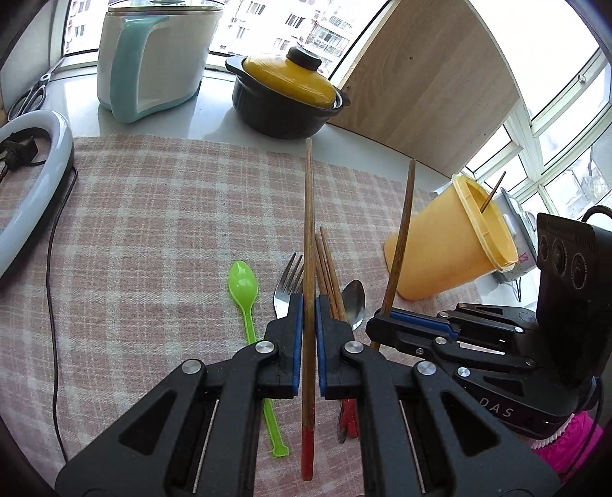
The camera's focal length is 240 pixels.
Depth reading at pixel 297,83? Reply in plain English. Along the camera's viewing axis, pixel 297,83 is 246 mm out.
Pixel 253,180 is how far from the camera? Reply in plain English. Pixel 253,180 appears at a camera distance of 254 mm.
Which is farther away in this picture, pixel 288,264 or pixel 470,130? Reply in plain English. Between pixel 288,264 and pixel 470,130, the object deeper in the scene is pixel 470,130.
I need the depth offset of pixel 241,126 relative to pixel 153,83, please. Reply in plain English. Relative to pixel 153,83, pixel 241,126 is further back by 112 mm.
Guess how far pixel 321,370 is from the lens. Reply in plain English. Looking through the camera, pixel 321,370 is about 73 mm away.
